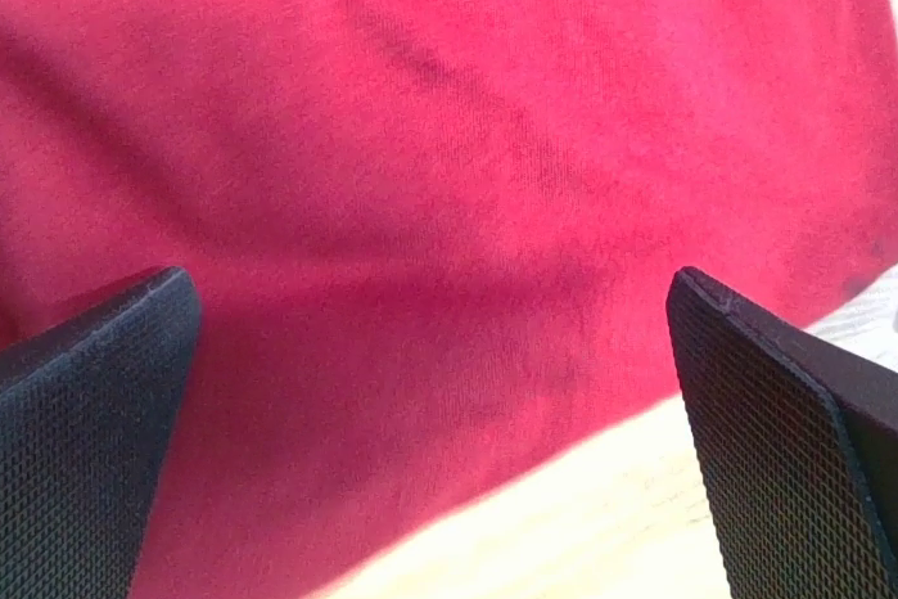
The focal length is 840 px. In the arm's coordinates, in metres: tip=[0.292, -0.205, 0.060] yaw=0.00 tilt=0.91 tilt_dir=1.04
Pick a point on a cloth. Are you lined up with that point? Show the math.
Cloth: at (359, 10)
Where the gripper would land if lowered straight down: (328, 250)
Gap right in the picture ≈ 0.007 m
Gap up in the picture ≈ 0.052 m
Picture right, in the arm's axes = (cos(yaw), sin(yaw)) = (cos(0.00), sin(0.00)) = (1.000, 0.000)
Picture up, in the arm's axes = (-sin(yaw), cos(yaw)) = (0.000, 1.000)
Move = gap right × picture right + gap up × picture up = 0.007 × (1.000, 0.000) + 0.052 × (0.000, 1.000) = (0.007, 0.052) m
New position = tip + move = (0.292, -0.205) + (0.007, 0.052) = (0.299, -0.153) m
Distance to move = √(0.007² + 0.052²) = 0.052 m
Lined up (within 0.02 m)? 0.052 ≥ 0.02, so no
